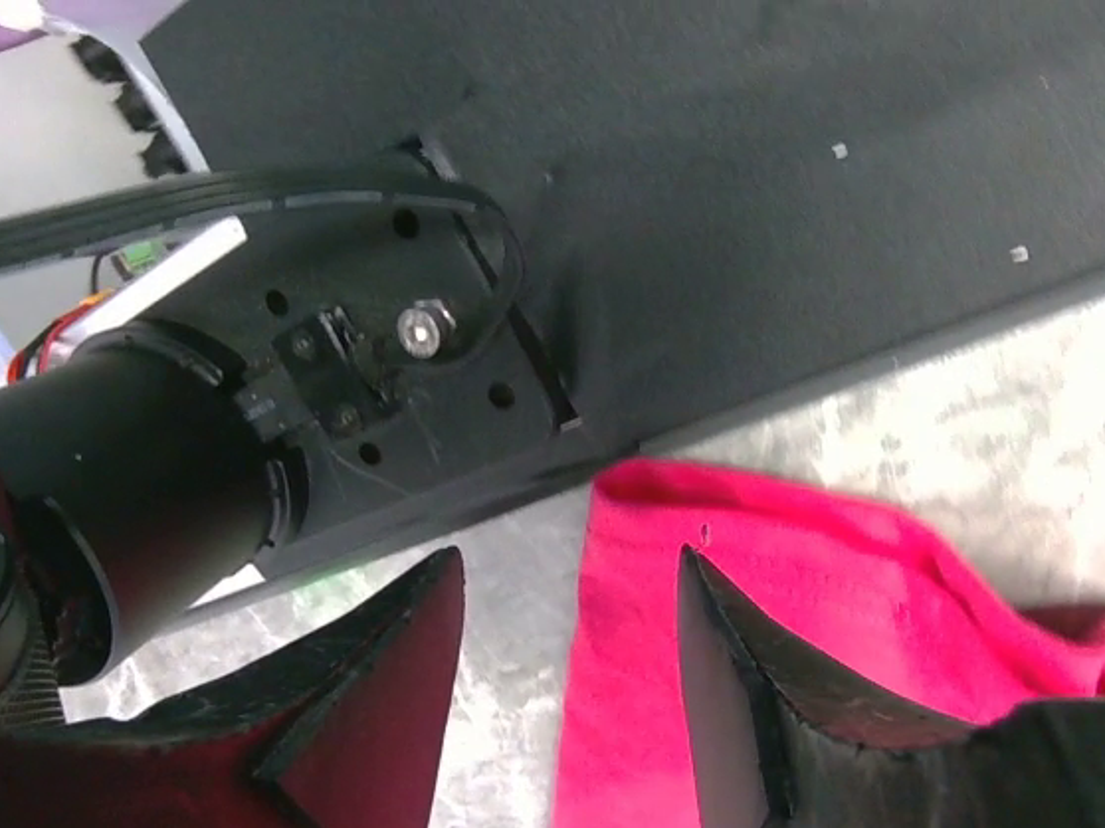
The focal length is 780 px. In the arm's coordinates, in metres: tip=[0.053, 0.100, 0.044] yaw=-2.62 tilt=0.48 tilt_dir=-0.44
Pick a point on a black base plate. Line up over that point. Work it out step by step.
Black base plate: pixel (777, 159)
Going straight down, the gripper lands at: (613, 488)
Offset right in the picture ≈ 0.029 m
Offset up in the picture ≈ 0.070 m
Picture right, in the arm's axes = (cos(yaw), sin(yaw)) = (cos(-2.62), sin(-2.62)) = (-0.867, -0.498)
Picture up, in the arm's axes = (-sin(yaw), cos(yaw)) = (0.498, -0.867)
Move = offset right × picture right + offset up × picture up = 0.029 × (-0.867, -0.498) + 0.070 × (0.498, -0.867) = (0.010, -0.075) m
Goal = tip + move = (0.053, 0.100) + (0.010, -0.075) = (0.063, 0.025) m
Length of the move = √(0.010² + (-0.075)²) = 0.076 m
Lined up already (within 0.02 m)? 0.076 ≥ 0.02, so no
